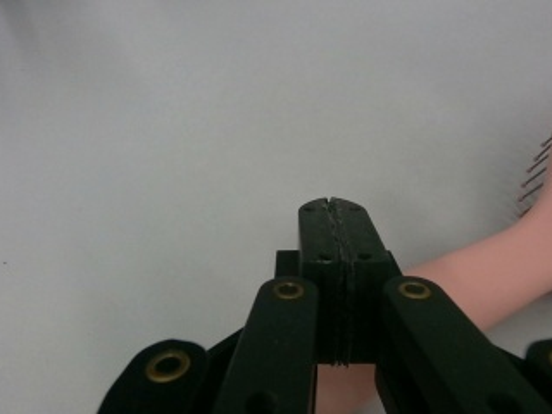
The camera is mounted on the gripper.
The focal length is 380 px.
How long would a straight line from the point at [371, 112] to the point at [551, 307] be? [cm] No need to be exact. roughly 10 cm
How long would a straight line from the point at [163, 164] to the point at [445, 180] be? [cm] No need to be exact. roughly 11 cm
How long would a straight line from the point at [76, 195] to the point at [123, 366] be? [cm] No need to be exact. roughly 8 cm
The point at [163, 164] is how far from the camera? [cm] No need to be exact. roughly 16 cm
